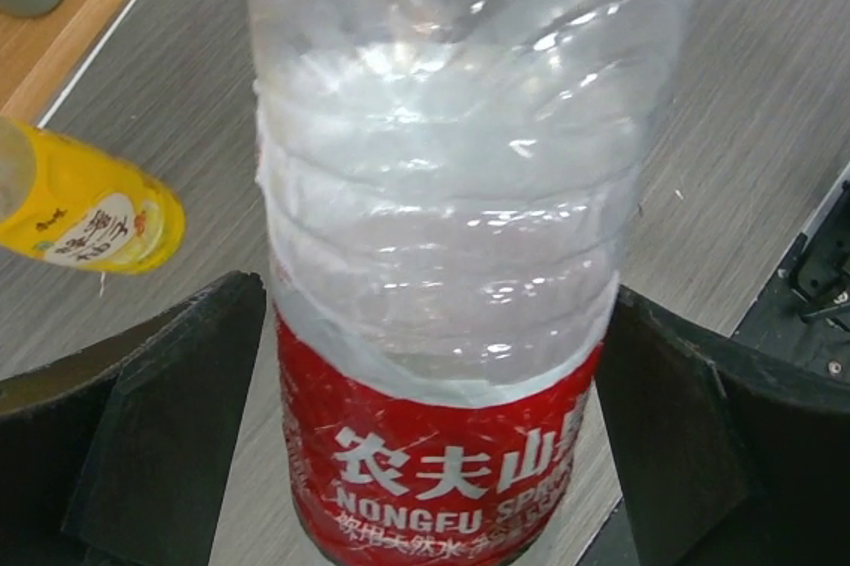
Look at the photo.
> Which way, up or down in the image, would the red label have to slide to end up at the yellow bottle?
up
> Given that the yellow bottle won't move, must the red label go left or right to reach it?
left
